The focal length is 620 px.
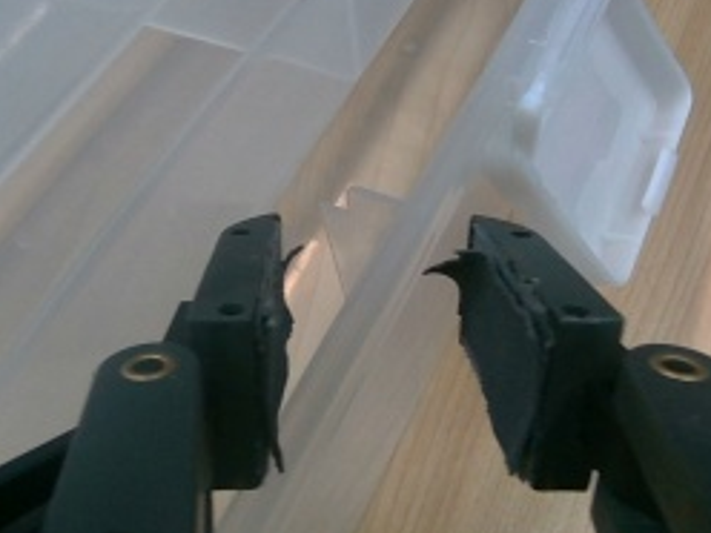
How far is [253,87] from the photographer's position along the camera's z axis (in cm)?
26.3

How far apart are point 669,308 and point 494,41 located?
0.14m

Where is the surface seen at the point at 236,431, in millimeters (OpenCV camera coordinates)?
(-15, 21, 79)

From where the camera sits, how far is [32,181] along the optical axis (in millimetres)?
242

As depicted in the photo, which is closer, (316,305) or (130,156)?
(316,305)

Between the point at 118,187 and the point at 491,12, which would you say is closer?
the point at 118,187

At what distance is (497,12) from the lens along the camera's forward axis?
0.28 meters

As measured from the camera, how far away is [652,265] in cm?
20.9

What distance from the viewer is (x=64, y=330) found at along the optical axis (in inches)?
8.21

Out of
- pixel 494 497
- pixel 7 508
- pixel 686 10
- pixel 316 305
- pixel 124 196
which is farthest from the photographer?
pixel 686 10

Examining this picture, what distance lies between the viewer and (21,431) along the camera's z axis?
192 mm

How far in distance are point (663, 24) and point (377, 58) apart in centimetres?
11.9

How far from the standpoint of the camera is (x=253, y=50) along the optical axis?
274mm

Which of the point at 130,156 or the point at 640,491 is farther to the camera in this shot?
the point at 130,156

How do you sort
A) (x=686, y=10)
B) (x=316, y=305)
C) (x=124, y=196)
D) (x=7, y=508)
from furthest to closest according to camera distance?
1. (x=686, y=10)
2. (x=124, y=196)
3. (x=316, y=305)
4. (x=7, y=508)

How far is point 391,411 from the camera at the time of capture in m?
0.19

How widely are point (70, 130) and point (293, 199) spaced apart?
0.10 metres

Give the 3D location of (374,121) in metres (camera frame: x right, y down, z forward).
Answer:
(0.007, -0.058, 0.253)

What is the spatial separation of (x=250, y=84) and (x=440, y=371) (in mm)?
147

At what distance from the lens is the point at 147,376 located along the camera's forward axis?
7.1cm

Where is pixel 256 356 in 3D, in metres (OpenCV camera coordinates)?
(-0.012, 0.011, 0.077)

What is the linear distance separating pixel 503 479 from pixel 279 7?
227mm
